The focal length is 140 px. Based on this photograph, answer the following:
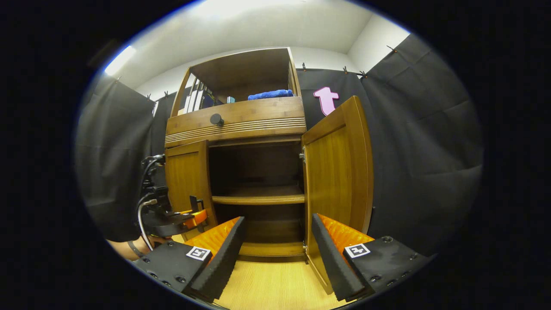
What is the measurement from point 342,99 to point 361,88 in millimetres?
168

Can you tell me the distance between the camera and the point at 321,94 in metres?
0.49

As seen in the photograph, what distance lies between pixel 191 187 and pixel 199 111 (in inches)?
6.74

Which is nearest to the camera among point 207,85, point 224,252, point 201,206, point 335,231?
point 224,252

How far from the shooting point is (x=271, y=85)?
0.45 m

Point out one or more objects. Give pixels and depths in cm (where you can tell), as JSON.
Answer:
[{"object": "inner shelf", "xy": [258, 199]}, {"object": "blue cloth", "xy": [270, 93]}, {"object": "shoe cabinet", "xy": [234, 122]}, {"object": "wood floor", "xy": [266, 288]}, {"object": "round drawer knob", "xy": [217, 119], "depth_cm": 22.0}]

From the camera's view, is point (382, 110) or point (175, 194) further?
point (382, 110)

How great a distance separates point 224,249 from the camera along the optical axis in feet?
0.23

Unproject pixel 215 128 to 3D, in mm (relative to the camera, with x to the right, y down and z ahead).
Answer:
(-115, -64, 236)

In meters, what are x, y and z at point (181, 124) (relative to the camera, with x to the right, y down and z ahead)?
(-0.204, -0.082, 0.236)

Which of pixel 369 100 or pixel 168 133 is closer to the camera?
pixel 168 133

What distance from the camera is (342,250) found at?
6.1cm

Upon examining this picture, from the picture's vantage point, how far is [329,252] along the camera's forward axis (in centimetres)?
6.5

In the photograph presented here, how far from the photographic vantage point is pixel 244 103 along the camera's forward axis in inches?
9.32

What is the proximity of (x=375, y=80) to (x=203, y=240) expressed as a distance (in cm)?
86.0

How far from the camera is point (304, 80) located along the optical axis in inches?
19.98

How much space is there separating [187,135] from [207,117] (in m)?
0.06

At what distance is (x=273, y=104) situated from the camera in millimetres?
236
